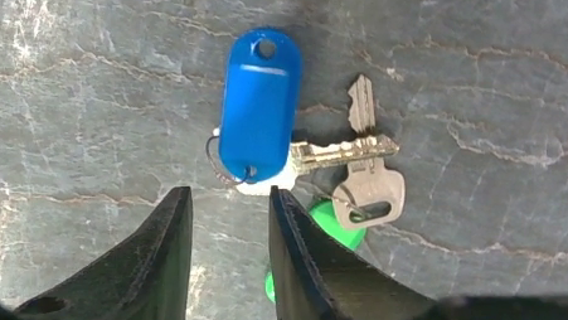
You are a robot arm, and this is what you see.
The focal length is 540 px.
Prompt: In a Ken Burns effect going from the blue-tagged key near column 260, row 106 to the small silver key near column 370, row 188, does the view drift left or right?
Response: right

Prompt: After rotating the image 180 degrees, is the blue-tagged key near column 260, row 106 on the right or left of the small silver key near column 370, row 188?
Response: right

